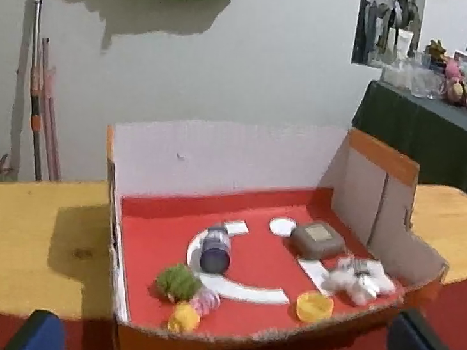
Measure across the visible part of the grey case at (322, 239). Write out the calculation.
Physical span ≈ 5.3 cm
Endpoints: (291, 245), (341, 237)
Span in the image = sqrt((341 - 291)^2 + (245 - 237)^2) = 51 px
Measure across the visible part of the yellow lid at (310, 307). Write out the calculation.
Physical span ≈ 3.4 cm
Endpoints: (293, 311), (334, 302)
Span in the image = sqrt((334 - 293)^2 + (311 - 302)^2) = 42 px
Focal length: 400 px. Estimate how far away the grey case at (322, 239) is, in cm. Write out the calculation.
Depth = focal length * physical span / span in the image = 400 * 5.3 / 51 = 41.6 cm
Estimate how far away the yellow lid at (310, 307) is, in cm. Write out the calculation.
Depth = focal length * physical span / span in the image = 400 * 3.4 / 42 = 32.4 cm
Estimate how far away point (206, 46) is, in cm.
124.9
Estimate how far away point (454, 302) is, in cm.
34.0
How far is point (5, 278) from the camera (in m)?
0.322
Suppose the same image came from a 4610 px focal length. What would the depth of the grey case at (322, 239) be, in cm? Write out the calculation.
Depth = focal length * physical span / span in the image = 4610 * 5.3 / 51 = 479.1 cm
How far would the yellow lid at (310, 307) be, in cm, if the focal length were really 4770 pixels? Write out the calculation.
Depth = focal length * physical span / span in the image = 4770 * 3.4 / 42 = 386.1 cm
